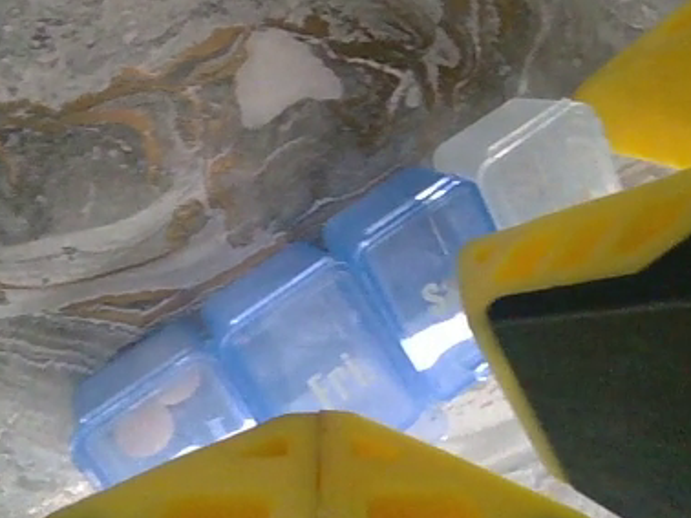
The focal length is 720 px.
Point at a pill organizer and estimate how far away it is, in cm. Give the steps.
Position in the image: (161, 401)
Edge pixels: (71, 443), (220, 369)
Apparent size = √((220 − 71)² + (443 − 369)²) = 166 px
True size ≈ 2.9 cm
Depth = focal length × true size / apparent size = 720 × 2.9 / 166 = 12.6 cm
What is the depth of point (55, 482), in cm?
13.9
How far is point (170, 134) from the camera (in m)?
0.136
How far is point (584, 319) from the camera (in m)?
0.083
